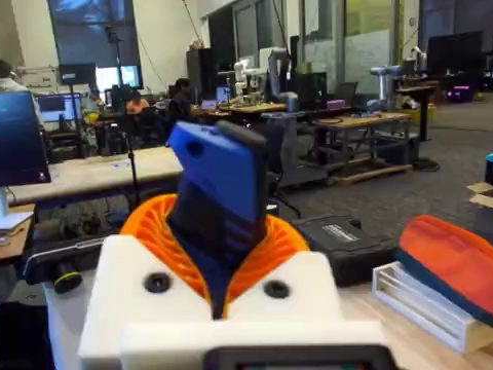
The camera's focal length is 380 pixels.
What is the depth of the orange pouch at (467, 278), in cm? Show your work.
Physical size ≈ 10.3 cm
Edges: (452, 302), (491, 245)
Apparent size = sqrt((491 - 452)^2 + (302 - 245)^2) = 69 px
Depth = focal length * physical size / apparent size = 380 * 10.3 / 69 = 56.7 cm
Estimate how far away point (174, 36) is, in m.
5.808
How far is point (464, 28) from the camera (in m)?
5.669
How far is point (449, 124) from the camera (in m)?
5.862
